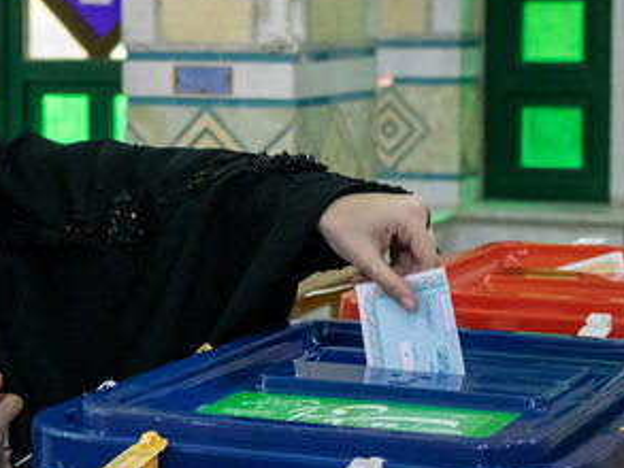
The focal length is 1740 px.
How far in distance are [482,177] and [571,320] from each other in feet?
11.6

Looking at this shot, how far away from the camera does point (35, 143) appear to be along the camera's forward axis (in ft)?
7.12

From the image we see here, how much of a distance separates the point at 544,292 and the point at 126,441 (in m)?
1.12

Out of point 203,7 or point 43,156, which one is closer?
point 43,156

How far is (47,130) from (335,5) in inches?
53.9

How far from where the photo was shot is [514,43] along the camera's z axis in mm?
5718

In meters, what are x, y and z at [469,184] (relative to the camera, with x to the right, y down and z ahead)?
(0.51, -0.16, 5.69)

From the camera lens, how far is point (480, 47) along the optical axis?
226 inches

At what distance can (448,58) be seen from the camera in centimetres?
556

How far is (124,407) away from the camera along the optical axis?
1.48m

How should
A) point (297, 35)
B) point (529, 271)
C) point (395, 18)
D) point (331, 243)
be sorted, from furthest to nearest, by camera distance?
1. point (395, 18)
2. point (297, 35)
3. point (529, 271)
4. point (331, 243)

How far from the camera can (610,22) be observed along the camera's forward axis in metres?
5.58

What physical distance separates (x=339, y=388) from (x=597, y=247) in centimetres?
128

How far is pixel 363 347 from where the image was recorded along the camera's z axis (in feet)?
6.02

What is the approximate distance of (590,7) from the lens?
560 centimetres

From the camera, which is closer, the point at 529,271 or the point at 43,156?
the point at 43,156

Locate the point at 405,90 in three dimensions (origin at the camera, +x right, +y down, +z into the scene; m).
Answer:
(0.30, -0.46, 5.62)

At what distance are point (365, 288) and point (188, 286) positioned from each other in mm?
357

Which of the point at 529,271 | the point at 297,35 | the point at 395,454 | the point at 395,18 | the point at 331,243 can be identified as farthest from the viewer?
the point at 395,18

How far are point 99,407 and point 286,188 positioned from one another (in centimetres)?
52

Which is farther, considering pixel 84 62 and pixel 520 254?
pixel 84 62

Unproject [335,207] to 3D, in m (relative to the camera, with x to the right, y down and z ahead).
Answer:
(0.02, -0.03, 1.84)

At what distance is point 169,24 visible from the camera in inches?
192
